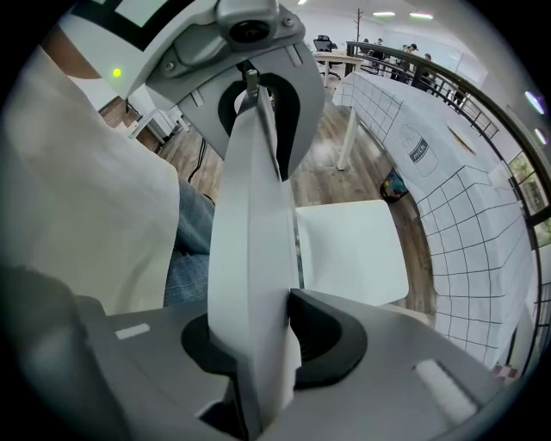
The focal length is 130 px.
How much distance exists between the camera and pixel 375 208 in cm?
43.6

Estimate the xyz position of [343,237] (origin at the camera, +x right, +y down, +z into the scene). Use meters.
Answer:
(0.240, 0.048, 0.424)

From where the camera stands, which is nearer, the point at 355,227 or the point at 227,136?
the point at 227,136

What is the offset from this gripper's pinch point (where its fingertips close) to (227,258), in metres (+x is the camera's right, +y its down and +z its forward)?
(-0.014, -0.038, -0.054)

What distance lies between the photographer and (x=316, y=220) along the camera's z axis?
0.460 m

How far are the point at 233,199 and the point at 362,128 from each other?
193.1 centimetres

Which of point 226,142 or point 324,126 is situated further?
point 324,126

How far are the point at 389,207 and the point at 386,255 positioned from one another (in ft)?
2.551

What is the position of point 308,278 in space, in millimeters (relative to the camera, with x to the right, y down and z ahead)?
(108, 179, 399)

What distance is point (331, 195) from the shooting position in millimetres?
932

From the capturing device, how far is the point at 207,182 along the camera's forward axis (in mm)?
1209

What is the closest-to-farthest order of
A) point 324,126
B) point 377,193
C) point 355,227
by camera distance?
point 355,227 → point 377,193 → point 324,126

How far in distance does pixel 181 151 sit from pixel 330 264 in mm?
2369

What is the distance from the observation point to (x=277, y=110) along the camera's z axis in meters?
0.088

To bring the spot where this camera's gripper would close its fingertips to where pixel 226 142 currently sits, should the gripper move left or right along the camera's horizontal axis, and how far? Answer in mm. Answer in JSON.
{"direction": "left", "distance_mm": 30}

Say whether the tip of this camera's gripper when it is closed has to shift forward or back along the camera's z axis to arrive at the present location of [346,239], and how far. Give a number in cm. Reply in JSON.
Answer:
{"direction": "forward", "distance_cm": 31.3}

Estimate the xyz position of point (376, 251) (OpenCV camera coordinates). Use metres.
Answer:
(0.356, 0.099, 0.385)

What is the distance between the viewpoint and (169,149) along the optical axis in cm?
171.7

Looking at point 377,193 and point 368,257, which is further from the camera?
point 377,193

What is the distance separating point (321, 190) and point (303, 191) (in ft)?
0.464

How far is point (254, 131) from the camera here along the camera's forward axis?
83 millimetres

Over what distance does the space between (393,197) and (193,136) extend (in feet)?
9.021

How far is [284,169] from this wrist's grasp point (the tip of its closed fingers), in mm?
104

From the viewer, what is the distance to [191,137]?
5.545 feet

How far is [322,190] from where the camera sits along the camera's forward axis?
959mm

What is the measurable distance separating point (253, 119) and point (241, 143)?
2.9 cm

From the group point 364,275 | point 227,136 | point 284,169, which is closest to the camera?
point 227,136
